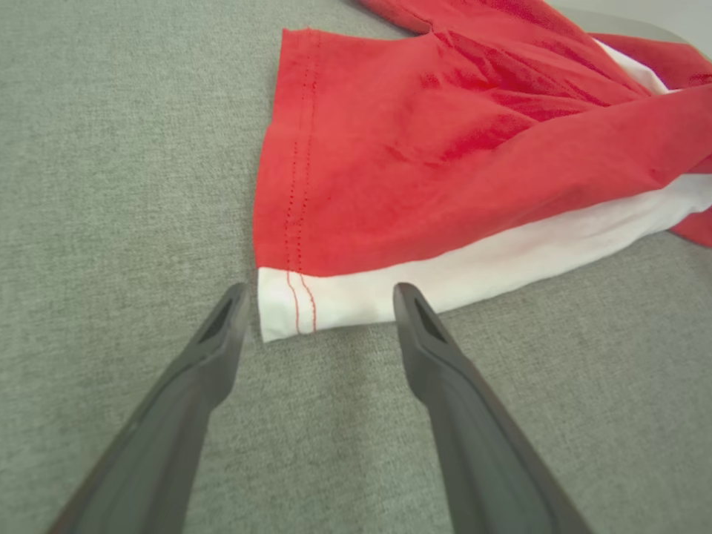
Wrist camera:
the spot at (672, 329) depth from viewpoint: 0.177 m
range the spot at (133, 153) to the spot at (615, 331): 0.209 m
depth of the spot at (379, 446): 0.113 m
